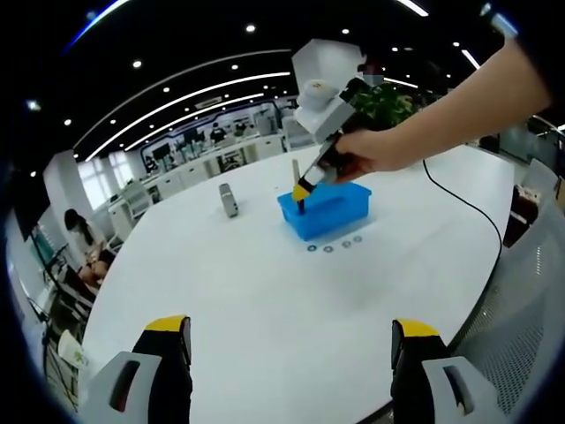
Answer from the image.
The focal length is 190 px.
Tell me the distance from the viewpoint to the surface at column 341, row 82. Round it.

About 219 centimetres

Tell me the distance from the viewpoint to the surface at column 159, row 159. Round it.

About 394 centimetres

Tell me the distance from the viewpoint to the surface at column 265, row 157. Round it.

About 251 centimetres

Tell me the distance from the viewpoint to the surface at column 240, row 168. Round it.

About 98 centimetres

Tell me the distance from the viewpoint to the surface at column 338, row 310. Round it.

About 21 centimetres

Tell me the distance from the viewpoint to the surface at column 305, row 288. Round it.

About 25 centimetres

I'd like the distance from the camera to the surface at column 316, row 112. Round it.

About 20 centimetres

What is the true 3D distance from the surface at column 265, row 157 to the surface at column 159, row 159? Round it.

About 375 centimetres

